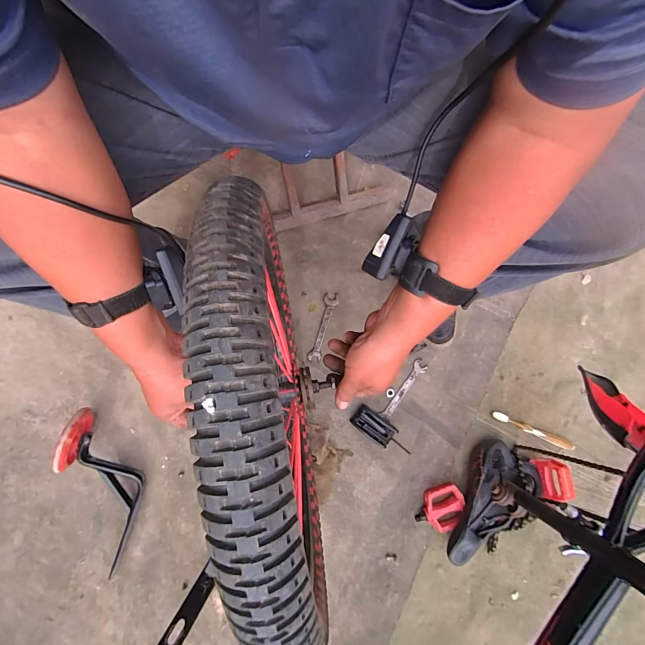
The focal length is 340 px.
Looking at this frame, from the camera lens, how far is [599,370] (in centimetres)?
68.5

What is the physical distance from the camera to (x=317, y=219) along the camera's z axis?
0.732m

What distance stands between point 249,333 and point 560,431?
0.729 metres

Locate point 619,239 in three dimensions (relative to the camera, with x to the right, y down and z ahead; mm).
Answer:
(260, -73, 294)

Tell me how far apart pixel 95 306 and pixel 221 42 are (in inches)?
8.87

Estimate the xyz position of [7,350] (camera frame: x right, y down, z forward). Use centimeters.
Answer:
(-63.5, 5.6, 67.9)

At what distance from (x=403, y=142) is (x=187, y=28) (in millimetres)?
251

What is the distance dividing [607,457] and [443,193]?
0.678 meters

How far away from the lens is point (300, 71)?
0.675 ft

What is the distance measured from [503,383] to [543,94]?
0.607 metres

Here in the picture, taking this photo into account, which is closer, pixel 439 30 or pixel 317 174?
pixel 439 30

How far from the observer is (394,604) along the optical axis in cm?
60.0

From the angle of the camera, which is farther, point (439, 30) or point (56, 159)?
point (56, 159)

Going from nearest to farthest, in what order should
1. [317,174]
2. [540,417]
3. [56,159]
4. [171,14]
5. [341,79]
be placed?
[171,14] → [341,79] → [56,159] → [540,417] → [317,174]

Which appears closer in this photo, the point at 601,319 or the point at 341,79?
the point at 341,79

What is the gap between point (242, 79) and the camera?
8.04 inches

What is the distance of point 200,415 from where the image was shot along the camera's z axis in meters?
0.183

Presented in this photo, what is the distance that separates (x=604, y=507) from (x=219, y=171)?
102.8 cm

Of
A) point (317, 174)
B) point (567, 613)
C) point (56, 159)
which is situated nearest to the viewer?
point (56, 159)

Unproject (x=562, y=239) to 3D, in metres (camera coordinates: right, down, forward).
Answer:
(0.231, -0.079, 0.323)

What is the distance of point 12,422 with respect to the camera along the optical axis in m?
0.641

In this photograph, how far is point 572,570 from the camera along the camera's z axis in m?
0.613

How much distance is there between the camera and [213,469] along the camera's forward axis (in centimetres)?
17.8
